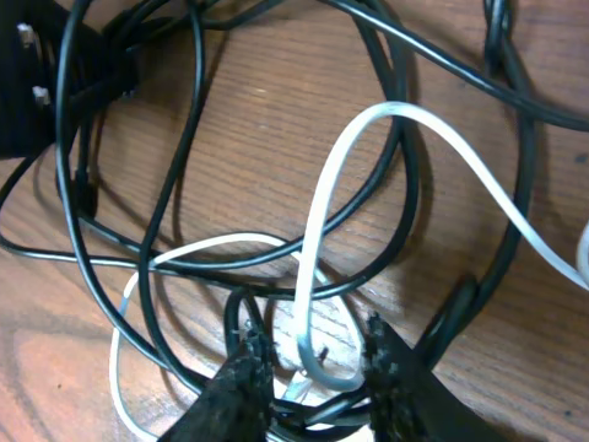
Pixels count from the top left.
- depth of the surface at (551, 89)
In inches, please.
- 5 in
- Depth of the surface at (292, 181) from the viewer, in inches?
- 7 in
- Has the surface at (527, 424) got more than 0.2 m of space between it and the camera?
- Nope
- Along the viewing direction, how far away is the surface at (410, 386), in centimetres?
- 7 cm
